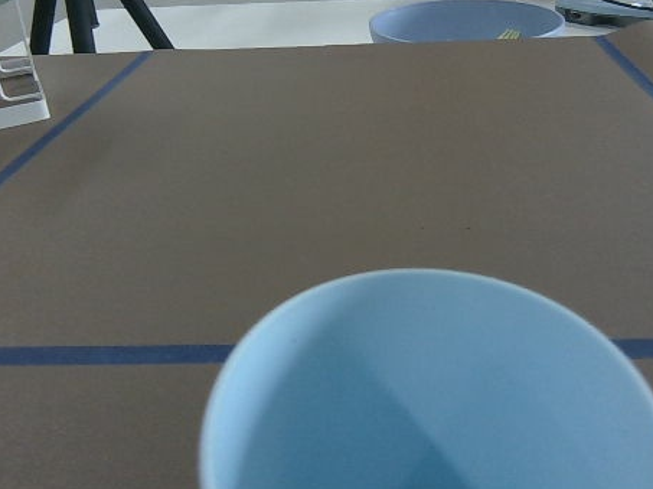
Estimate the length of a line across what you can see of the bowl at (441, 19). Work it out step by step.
Physical size ≈ 19.7 cm
Edge pixels: (369, 22), (559, 15)
Apparent size = √((559 − 369)² + (22 − 15)²) = 190 px
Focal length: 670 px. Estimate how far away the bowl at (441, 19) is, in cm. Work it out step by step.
Distance = focal length × physical size ÷ apparent size = 670 × 19.7 ÷ 190 = 69.5 cm
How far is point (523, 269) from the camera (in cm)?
28.2
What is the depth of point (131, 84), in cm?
53.0
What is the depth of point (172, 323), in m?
0.26
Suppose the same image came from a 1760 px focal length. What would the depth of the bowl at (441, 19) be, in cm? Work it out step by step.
Distance = focal length × physical size ÷ apparent size = 1760 × 19.7 ÷ 190 = 182.5 cm
